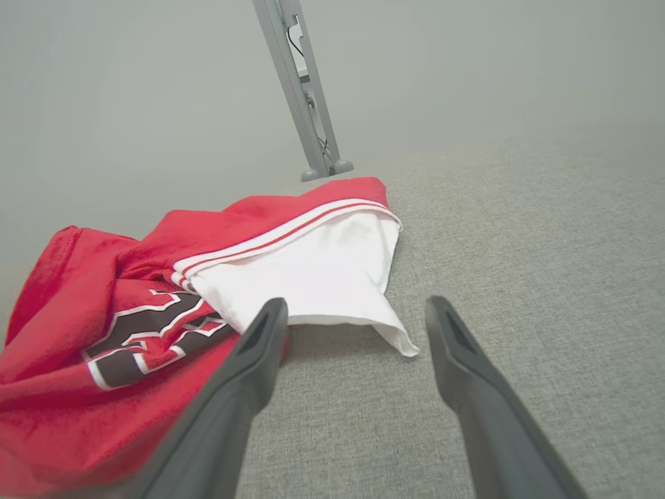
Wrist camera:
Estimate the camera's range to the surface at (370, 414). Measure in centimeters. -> I'd say 15.2cm.
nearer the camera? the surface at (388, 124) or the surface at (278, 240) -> I'd say the surface at (278, 240).
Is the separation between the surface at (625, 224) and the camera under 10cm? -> No.
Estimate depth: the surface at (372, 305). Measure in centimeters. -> Its depth is about 16.5cm.
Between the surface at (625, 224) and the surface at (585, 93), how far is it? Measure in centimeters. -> About 62.1cm apart.
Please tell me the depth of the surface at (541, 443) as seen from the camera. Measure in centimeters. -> It's about 5.6cm away.
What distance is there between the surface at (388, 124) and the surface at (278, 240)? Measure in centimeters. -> It's about 55.3cm.
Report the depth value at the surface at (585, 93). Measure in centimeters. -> About 65.8cm.
